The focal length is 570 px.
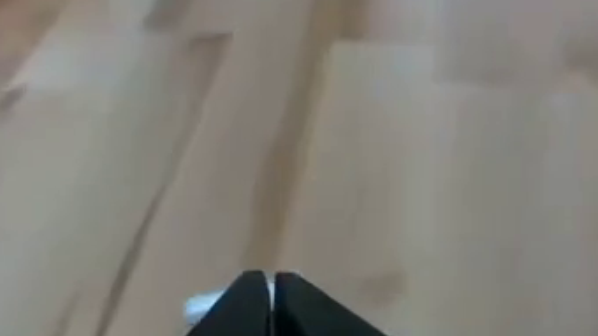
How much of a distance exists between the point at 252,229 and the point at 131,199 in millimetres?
45

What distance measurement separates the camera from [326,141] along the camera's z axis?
0.682 ft

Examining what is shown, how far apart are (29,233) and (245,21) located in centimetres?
13.2

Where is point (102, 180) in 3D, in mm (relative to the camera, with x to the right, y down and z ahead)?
(-71, 4, 198)

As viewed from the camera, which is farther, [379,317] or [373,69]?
[373,69]

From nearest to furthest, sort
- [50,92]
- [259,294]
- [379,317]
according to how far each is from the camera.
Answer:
[259,294] < [379,317] < [50,92]

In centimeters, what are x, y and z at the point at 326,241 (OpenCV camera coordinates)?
(0.8, 2.3, 18.0)

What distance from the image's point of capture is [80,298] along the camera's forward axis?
0.547ft

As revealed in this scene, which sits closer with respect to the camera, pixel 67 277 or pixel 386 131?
pixel 67 277

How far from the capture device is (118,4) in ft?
0.889

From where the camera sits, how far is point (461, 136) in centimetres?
20.8

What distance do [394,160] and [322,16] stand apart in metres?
0.088

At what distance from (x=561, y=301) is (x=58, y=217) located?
157 millimetres

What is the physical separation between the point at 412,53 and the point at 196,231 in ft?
0.380

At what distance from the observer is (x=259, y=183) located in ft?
0.641

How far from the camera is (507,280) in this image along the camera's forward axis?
0.559ft

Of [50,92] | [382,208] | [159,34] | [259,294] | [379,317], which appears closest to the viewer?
[259,294]

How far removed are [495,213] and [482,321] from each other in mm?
38

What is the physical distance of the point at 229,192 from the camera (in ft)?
0.634

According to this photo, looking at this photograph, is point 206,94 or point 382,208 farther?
point 206,94

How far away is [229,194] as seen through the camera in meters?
0.193

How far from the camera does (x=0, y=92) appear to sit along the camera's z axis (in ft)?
0.761

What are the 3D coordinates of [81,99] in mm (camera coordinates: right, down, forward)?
(-90, -28, 227)
